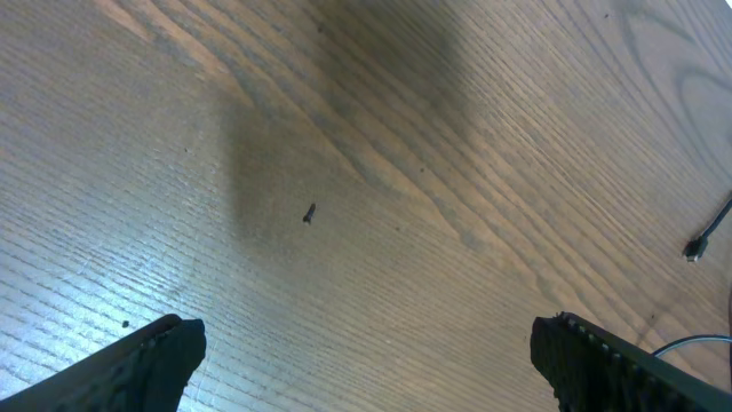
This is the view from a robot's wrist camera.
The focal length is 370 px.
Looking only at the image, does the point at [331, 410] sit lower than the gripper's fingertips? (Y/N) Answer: Y
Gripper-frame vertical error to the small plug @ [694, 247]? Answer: 11.8 centimetres down
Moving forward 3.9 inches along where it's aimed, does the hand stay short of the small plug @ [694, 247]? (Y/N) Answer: Y
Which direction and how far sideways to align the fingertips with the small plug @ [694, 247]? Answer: 31.3 centimetres right
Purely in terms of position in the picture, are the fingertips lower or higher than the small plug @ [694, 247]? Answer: lower
